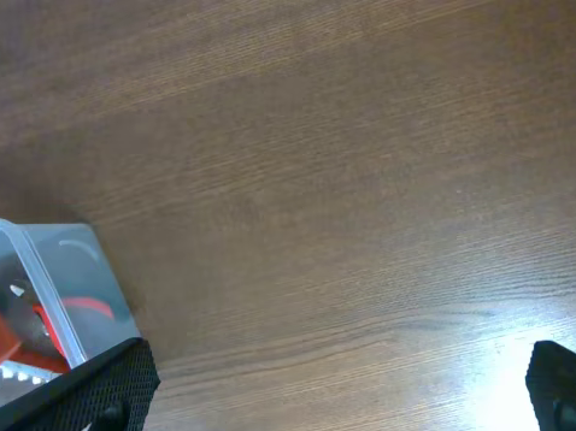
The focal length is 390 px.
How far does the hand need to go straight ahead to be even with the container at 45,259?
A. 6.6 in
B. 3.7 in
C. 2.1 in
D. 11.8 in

A.

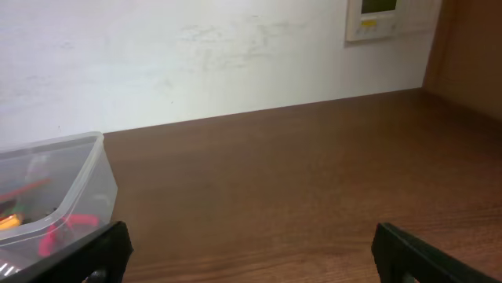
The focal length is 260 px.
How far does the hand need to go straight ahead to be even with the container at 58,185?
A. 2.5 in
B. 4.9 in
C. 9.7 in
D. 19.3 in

C.

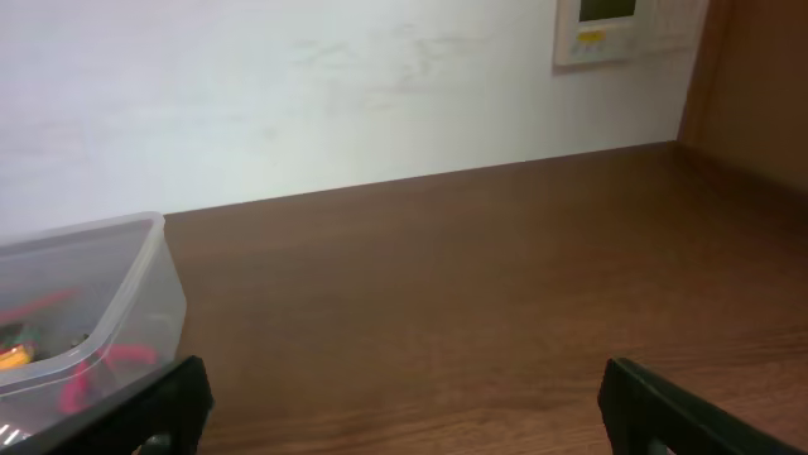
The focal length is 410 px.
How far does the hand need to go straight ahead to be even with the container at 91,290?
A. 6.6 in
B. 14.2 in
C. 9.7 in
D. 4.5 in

C.

